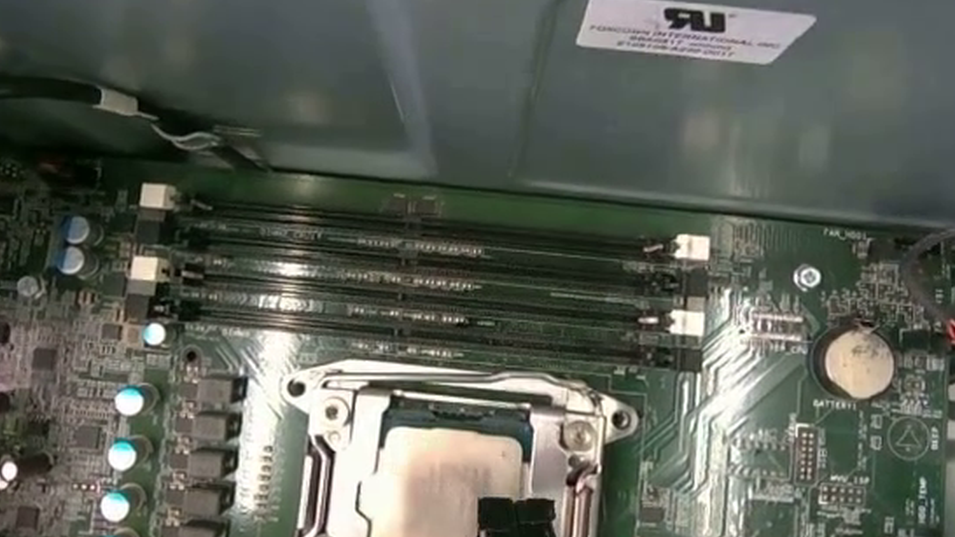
### Tell me if the coin battery seen at (x=852, y=357) would slide into a 1 cm opening without touching the sides. Return JSON.
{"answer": false}

### Please tell me the depth of the cpu cover seen at (x=441, y=392) as seen from the camera. Measure in cm. Return JSON.
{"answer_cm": 19.8}

### Along the viewing direction, how far away is the coin battery seen at (x=852, y=357) (cm)? Return JSON.
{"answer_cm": 19.7}

